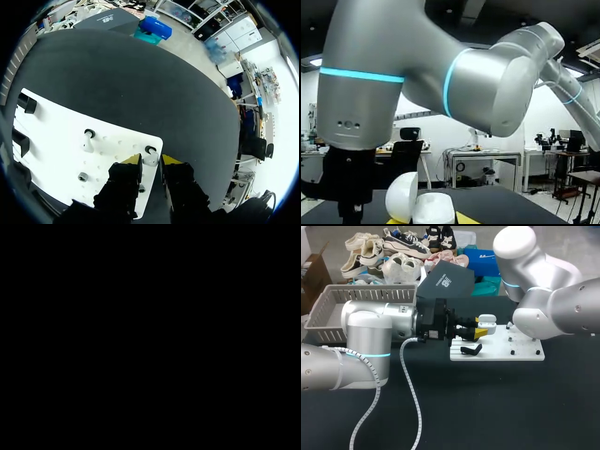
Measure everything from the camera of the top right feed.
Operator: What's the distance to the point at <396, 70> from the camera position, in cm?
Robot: 15.9
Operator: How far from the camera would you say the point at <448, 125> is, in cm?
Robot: 314.9
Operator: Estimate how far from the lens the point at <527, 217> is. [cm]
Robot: 37.0
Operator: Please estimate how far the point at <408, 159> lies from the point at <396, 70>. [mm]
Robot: 1973
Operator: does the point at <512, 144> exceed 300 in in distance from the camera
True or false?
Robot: false
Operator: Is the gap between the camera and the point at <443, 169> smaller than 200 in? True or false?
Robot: true
